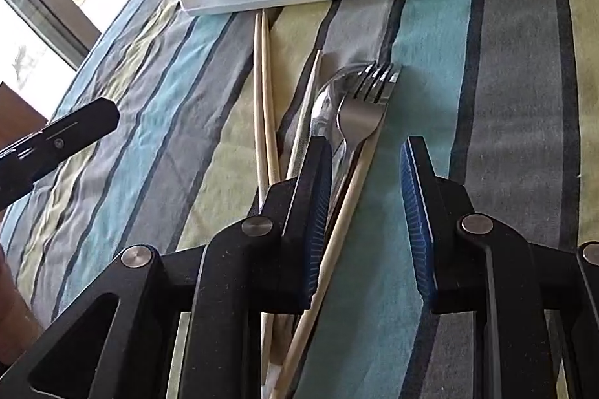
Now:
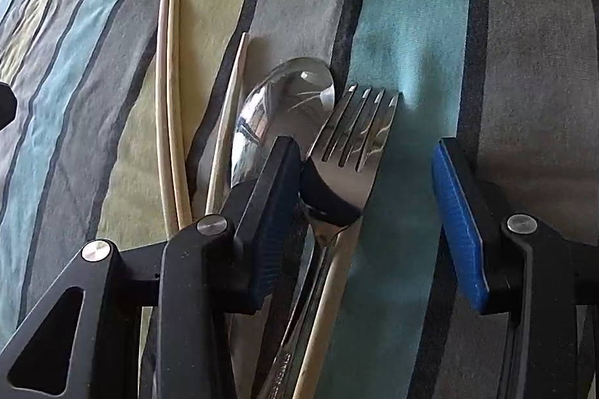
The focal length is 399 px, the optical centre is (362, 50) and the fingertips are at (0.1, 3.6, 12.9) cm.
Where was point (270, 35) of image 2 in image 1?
[337, 50]
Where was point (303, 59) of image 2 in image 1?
[359, 62]
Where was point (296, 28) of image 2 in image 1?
[355, 44]
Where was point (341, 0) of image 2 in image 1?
[385, 24]
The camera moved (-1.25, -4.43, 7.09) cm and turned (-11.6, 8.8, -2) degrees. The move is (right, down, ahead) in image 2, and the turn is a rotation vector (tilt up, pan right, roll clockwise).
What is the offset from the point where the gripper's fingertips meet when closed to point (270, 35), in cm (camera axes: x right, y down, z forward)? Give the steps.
Same point in image 1: (337, 50)
Lens distortion: small
Corrected for the turn = (337, 50) rotated by (11.6, -8.8, 2) degrees = (274, -35)
Disparity in y = -35 − 35 = -70 px
Pixels from centre = -35 − 50 = -85 px
Depth = (focal length × move down − pixels from centre × move ahead) / disparity = (399 × (-4.43) − (-85) × 7.09) / (-70) = (-1767.57 − (-602.65)) / (-70) = -1164.92 / (-70) = 16.6 cm
Right of the camera = (x − centre x) × depth / focal length = (270 − 362) × 16.6 / 399 = -3.8 cm
Down from the camera = (y − centre y) × depth / focal length = (35 − 50) × 16.6 / 399 = -0.6 cm
From the fingertips = (right, down, depth) − fingertips = (-3.8, -0.6, 16.6) − (0.1, 3.6, 12.9) = (-3.9, -4.2, 3.7) cm
Between the fingers? no
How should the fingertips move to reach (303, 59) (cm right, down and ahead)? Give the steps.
Same point in image 1: (359, 62)
Lens distortion: small
Corrected for the turn = (359, 62) rotated by (11.6, -8.8, 2) degrees = (297, -21)
Disparity in y = -21 − 59 = -80 px
Pixels from centre = -21 − 50 = -71 px
Depth = (focal length × move down − pixels from centre × move ahead) / disparity = (399 × (-4.43) − (-71) × 7.09) / (-80) = (-1767.57 − (-503.39)) / (-80) = -1264.18 / (-80) = 15.8 cm
Right of the camera = (x − centre x) × depth / focal length = (303 − 362) × 15.8 / 399 = -2.3 cm
Down from the camera = (y − centre y) × depth / focal length = (59 − 50) × 15.8 / 399 = 0.4 cm
From the fingertips = (right, down, depth) − fingertips = (-2.3, 0.4, 15.8) − (0.1, 3.6, 12.9) = (-2.4, -3.2, 2.9) cm
Between the fingers? no
